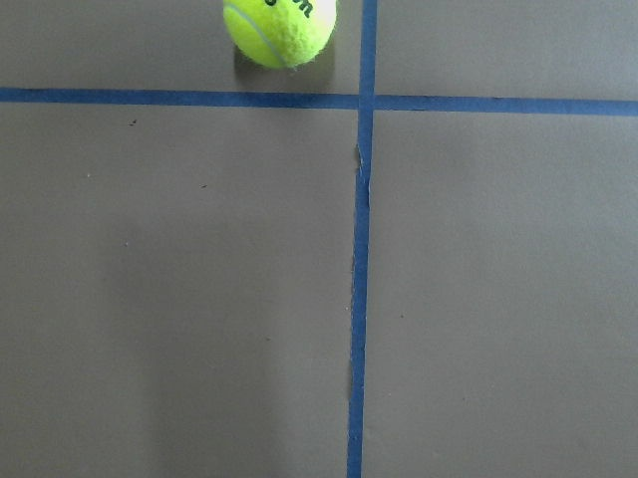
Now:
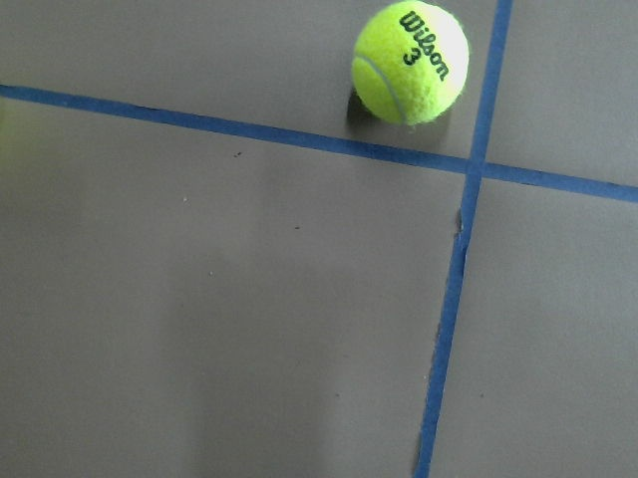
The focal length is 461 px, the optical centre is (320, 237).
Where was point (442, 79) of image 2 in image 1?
[307, 15]
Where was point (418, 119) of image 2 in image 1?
[296, 59]
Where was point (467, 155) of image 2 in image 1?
[356, 91]
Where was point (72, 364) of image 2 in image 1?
[8, 353]
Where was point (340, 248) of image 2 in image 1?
[249, 199]
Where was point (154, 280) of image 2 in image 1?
[73, 259]
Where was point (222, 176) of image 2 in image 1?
[122, 147]
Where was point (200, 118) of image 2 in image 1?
[90, 91]
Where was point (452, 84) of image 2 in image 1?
[319, 19]
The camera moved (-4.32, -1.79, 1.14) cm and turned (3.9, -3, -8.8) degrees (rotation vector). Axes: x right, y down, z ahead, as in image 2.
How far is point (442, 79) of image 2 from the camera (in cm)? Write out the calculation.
Same point in image 1: (307, 15)
Lens distortion: small
Without the rotation = (307, 15) rotated by (-3.9, 3, 8.8) degrees = (362, 54)
Shift in x = 362 - 442 = -80 px
Pixels from centre = 362 - 320 = 42 px
Depth = (focal length * move right - pixels from centre * move ahead) / shift = (461 * (-4.32) - 42 * 1.14) / (-80) = (-1991.52 - 47.88) / (-80) = -2039.4 / (-80) = 25.5 cm
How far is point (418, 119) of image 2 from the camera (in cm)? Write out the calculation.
Same point in image 1: (296, 59)
Lens distortion: small
Without the rotation = (296, 59) rotated by (-3.9, 3, 8.8) degrees = (345, 94)
Shift in x = 345 - 418 = -73 px
Pixels from centre = 345 - 320 = 25 px
Depth = (focal length * move right - pixels from centre * move ahead) / shift = (461 * (-4.32) - 25 * 1.14) / (-73) = (-1991.52 - 28.5) / (-73) = -2020.02 / (-73) = 27.7 cm
